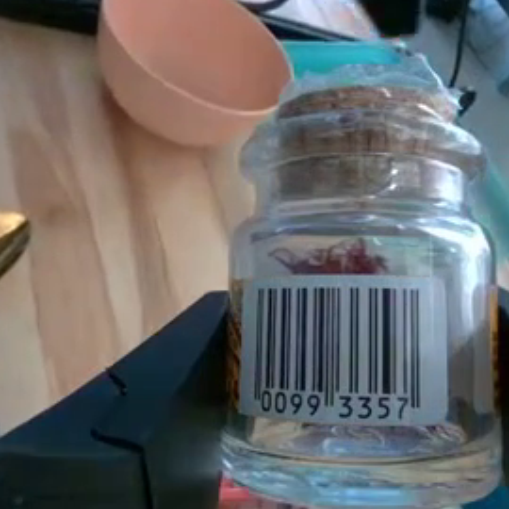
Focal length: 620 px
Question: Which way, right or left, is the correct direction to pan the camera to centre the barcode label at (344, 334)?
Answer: right

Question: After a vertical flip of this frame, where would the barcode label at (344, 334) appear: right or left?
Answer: right

